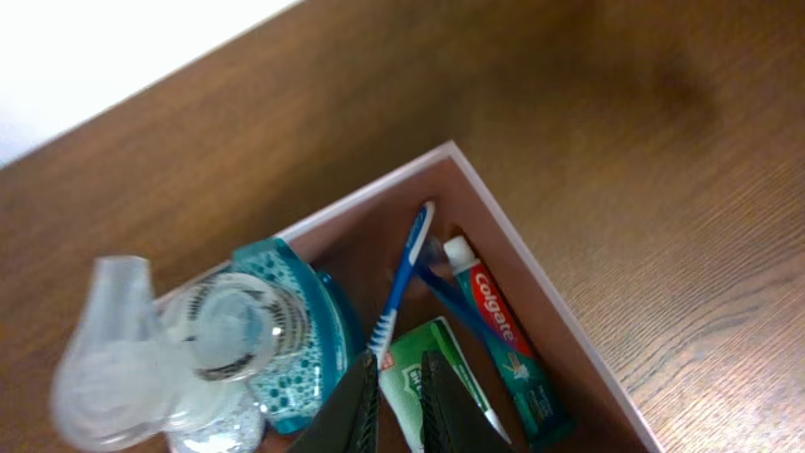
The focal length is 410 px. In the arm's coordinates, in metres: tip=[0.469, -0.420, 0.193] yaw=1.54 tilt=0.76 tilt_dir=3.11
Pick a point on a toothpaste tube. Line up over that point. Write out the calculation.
Toothpaste tube: pixel (544, 415)
Going straight down, the gripper lands at: (401, 362)
Error right in the picture: about 0.091 m
Error up in the picture: about -0.032 m
Picture right, in the arm's axes = (cos(yaw), sin(yaw)) = (cos(1.54), sin(1.54)) = (0.031, 1.000)
Picture up, in the arm's axes = (-sin(yaw), cos(yaw)) = (-1.000, 0.031)
Move = error right * picture right + error up * picture up = 0.091 * (0.031, 1.000) + (-0.032) * (-1.000, 0.031) = (0.035, 0.090) m
Target = tip + move = (0.469, -0.420) + (0.035, 0.090) = (0.504, -0.330) m
Length of the move = sqrt(0.035^2 + 0.090^2) = 0.097 m
Lined up already (within 0.02 m)? 0.097 >= 0.02, so no
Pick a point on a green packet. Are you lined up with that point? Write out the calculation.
Green packet: pixel (432, 337)
Going straight down, the gripper lands at: (401, 362)
Error right in the picture: about 0.020 m
Error up in the picture: about 0.016 m
Picture right, in the arm's axes = (cos(yaw), sin(yaw)) = (cos(1.54), sin(1.54)) = (0.031, 1.000)
Picture up, in the arm's axes = (-sin(yaw), cos(yaw)) = (-1.000, 0.031)
Move = error right * picture right + error up * picture up = 0.020 * (0.031, 1.000) + 0.016 * (-1.000, 0.031) = (-0.015, 0.020) m
Target = tip + move = (0.469, -0.420) + (-0.015, 0.020) = (0.454, -0.400) m
Length of the move = sqrt((-0.015)^2 + 0.020^2) = 0.025 m
Lined up (within 0.02 m)? 0.025 >= 0.02, so no
